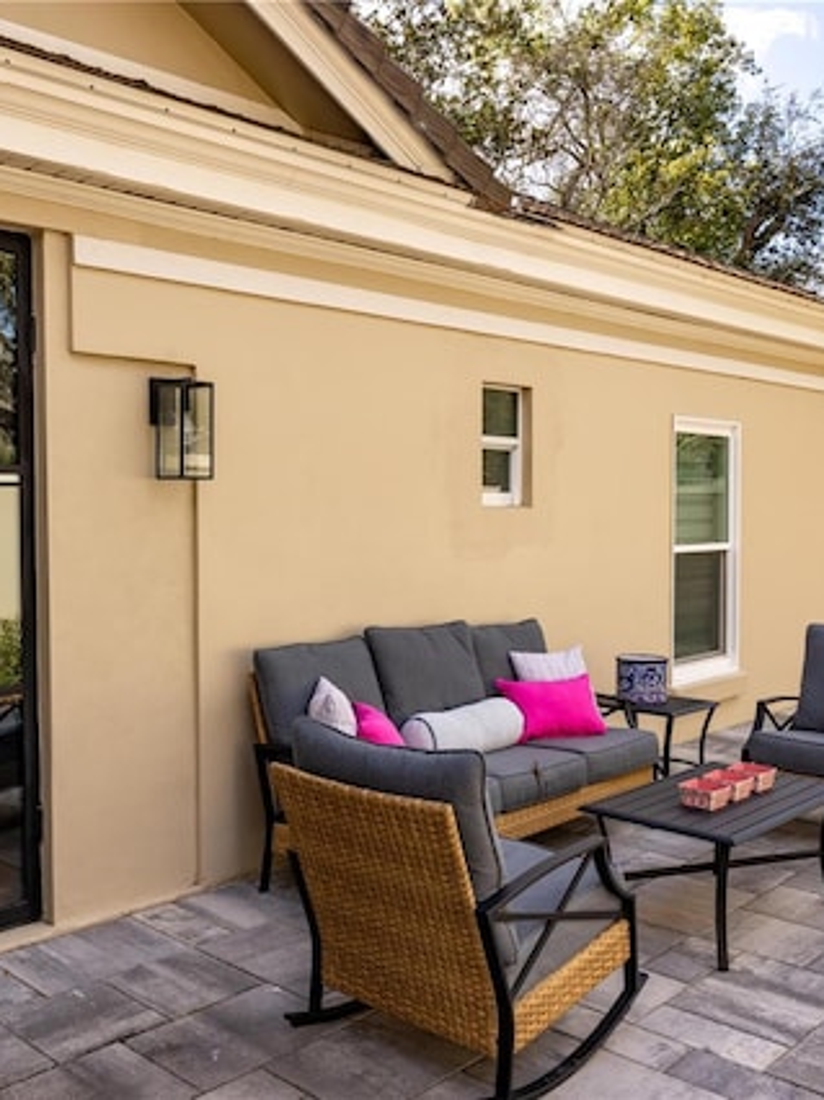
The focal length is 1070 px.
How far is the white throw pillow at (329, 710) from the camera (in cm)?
486.7
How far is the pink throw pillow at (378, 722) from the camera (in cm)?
493.0
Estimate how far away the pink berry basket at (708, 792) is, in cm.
456.6
